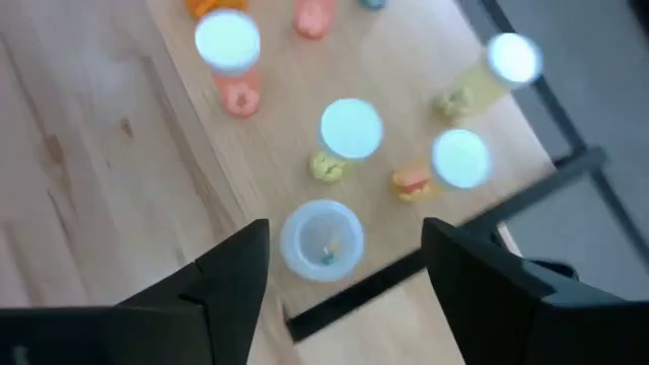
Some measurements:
**Question:** Which of the ribbed white cap located at <226, 35> or the bottle located at <508, 69> would come nearer the other if slid rightward in the camera's view?
**Answer:** The ribbed white cap

**Question:** To slide the bottle located at <508, 69> away from the ribbed white cap located at <226, 35>, which way do I push it, right or left, from the camera's view?
**Answer:** Right

